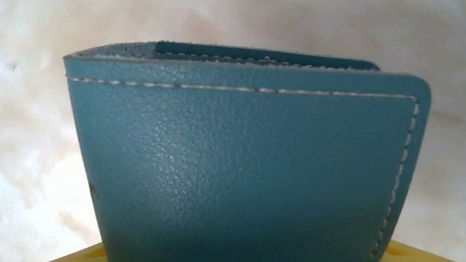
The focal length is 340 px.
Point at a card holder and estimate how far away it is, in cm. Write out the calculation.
Position in the image: (253, 183)
Endpoints: (89, 184), (409, 184)
Apparent size = 409 − 89 = 320 px
Physical size ≈ 5.6 cm
Depth = focal length × physical size / apparent size = 340 × 5.6 / 320 = 5.9 cm
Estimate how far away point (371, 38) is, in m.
0.147
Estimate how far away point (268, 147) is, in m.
0.053
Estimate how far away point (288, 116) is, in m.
0.052
